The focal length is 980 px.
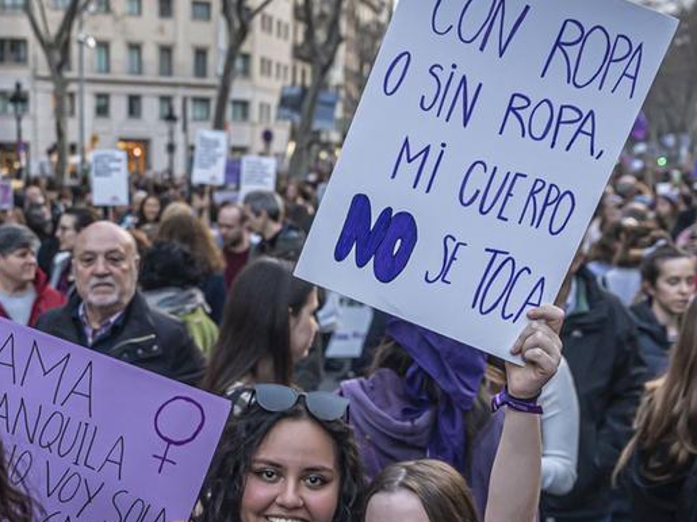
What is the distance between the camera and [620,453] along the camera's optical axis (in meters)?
4.32

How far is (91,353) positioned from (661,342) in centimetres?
375

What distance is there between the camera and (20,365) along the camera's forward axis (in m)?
2.04

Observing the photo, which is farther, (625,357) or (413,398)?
(625,357)

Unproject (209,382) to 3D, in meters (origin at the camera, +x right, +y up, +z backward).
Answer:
(-0.51, -0.44, -3.48)

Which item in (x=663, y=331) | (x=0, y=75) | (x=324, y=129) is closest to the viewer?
(x=663, y=331)

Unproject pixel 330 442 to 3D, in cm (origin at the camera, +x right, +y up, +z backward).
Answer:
(-4, -41, -220)

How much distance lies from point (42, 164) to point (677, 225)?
45.2 metres

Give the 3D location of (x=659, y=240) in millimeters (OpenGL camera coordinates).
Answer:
(2260, 135, -7530)

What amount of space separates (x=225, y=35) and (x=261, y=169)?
46.7 m

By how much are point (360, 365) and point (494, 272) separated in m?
3.60

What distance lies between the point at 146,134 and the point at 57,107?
111ft

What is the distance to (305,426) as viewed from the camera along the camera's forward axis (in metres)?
2.17

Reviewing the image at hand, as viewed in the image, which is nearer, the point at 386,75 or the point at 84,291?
the point at 386,75

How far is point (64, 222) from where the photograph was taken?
730 cm

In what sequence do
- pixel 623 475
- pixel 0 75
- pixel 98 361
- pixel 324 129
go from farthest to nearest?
pixel 0 75, pixel 324 129, pixel 623 475, pixel 98 361

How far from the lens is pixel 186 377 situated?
4248 mm

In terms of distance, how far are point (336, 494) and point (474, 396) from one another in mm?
915

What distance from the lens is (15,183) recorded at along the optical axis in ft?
61.3

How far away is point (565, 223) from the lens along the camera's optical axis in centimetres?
217

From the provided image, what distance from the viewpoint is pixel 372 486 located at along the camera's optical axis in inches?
87.1

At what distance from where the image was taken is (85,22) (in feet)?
178

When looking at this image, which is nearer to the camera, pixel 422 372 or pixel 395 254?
pixel 395 254
